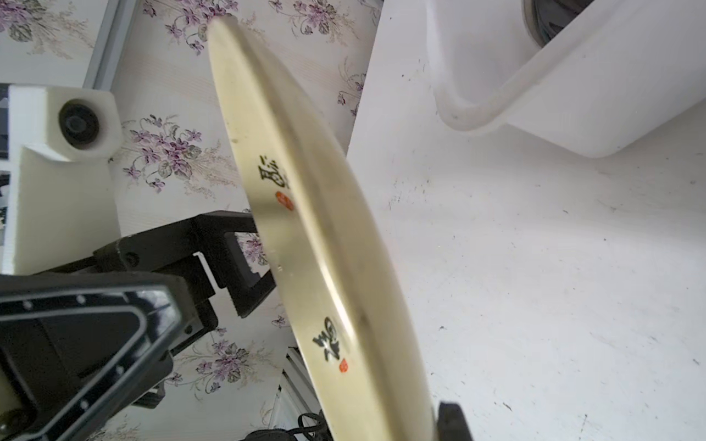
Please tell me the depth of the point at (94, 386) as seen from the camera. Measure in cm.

14.5

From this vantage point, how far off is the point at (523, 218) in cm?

32.7

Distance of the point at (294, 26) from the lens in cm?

75.3

